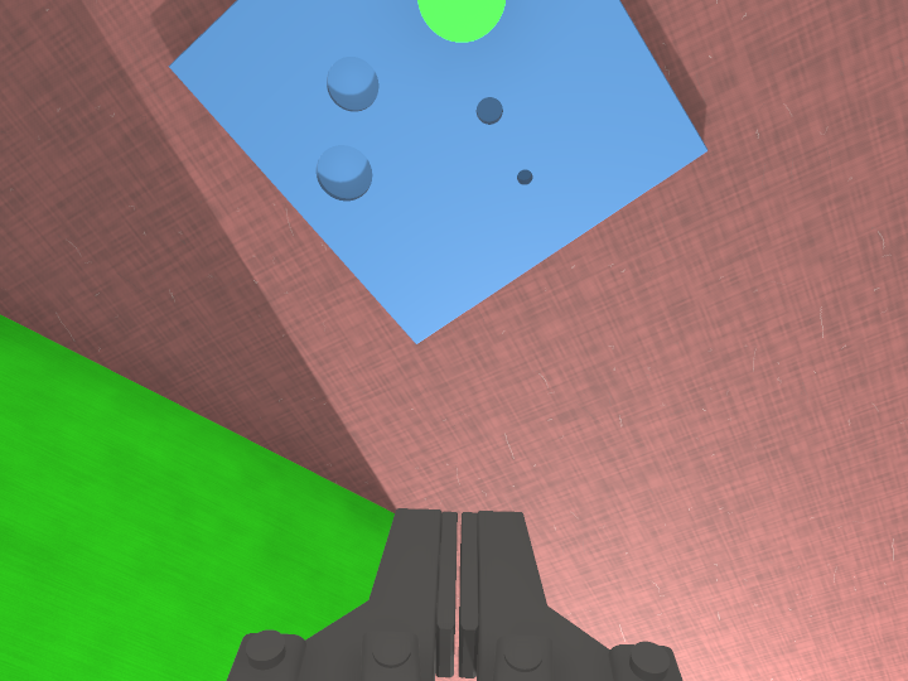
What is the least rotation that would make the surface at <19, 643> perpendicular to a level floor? 0°
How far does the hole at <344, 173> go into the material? 0.005 metres
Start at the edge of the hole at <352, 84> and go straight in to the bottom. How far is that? 0.004 metres
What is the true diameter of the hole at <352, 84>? 0.027 metres
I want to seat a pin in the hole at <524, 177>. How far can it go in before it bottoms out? 0.009 metres
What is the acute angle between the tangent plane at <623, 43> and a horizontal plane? 0°
